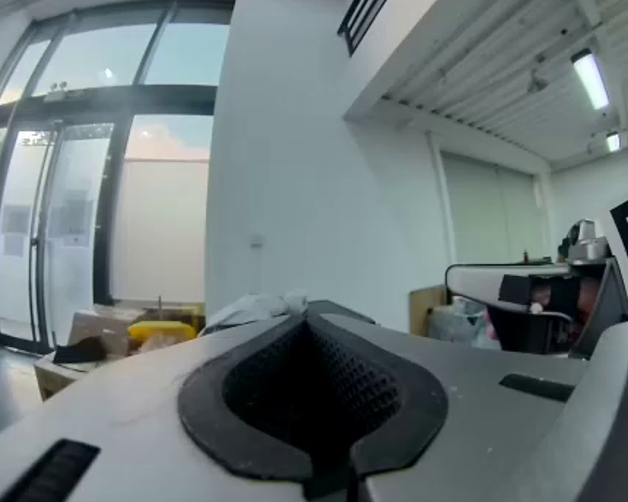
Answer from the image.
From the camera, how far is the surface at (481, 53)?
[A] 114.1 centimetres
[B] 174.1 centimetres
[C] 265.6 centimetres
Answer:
A
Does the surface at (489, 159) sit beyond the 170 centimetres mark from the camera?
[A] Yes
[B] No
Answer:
A
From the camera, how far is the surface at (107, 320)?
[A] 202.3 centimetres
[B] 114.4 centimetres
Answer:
B
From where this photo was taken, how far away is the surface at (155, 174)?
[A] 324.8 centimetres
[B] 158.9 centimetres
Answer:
B
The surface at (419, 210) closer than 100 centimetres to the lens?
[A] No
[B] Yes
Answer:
A
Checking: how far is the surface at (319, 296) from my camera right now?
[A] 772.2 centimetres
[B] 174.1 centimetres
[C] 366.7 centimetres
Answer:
B
